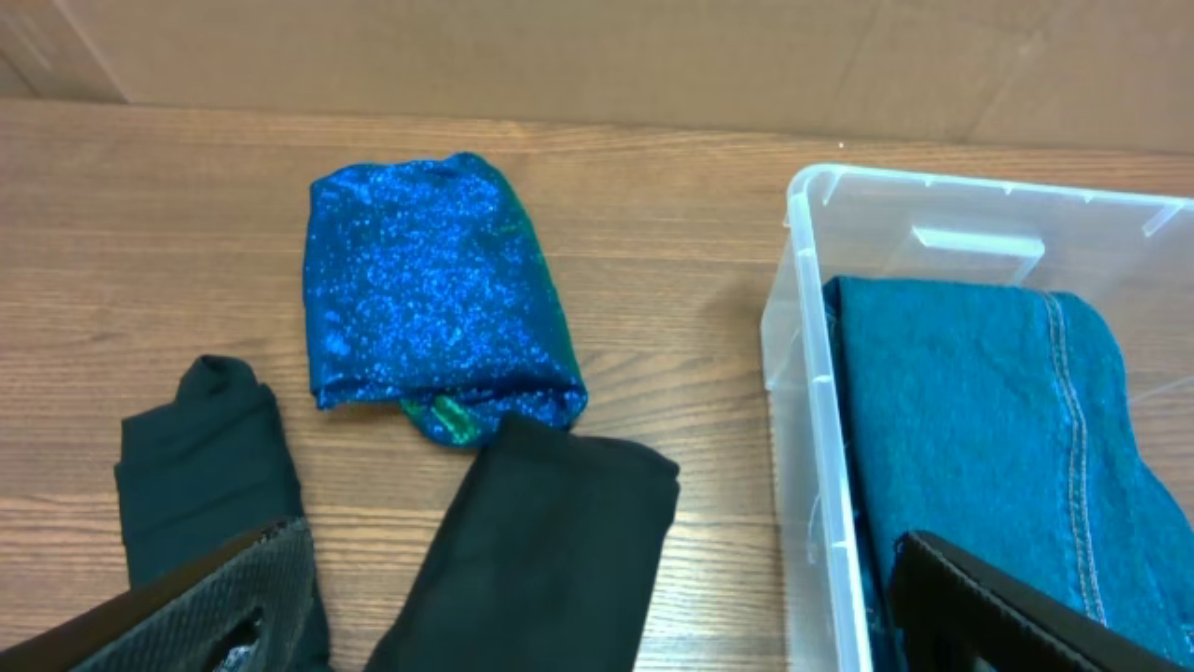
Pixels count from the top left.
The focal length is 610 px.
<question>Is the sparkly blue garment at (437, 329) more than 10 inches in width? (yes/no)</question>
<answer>no</answer>
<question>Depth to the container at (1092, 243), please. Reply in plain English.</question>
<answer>The image puts the container at (1092, 243) at a depth of 15.5 inches.</answer>
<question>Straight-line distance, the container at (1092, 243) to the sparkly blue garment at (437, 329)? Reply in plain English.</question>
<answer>A straight line from the container at (1092, 243) to the sparkly blue garment at (437, 329) would be 17.0 inches long.</answer>
